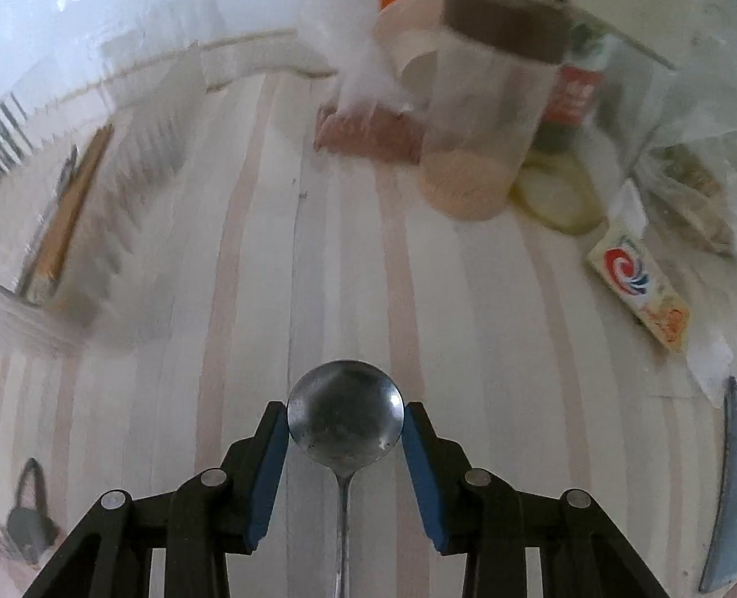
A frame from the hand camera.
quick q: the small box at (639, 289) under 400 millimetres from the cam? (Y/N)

Y

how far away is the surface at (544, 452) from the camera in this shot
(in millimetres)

It's roughly 125 millimetres from the lens.

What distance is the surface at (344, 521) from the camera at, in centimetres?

It's 10.9 centimetres away.

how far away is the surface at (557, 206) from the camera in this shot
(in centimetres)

18.6 centimetres or so.

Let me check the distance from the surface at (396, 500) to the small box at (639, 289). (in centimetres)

Estimated: 17.3 centimetres.

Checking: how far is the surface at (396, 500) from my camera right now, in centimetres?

Around 11.5 centimetres.

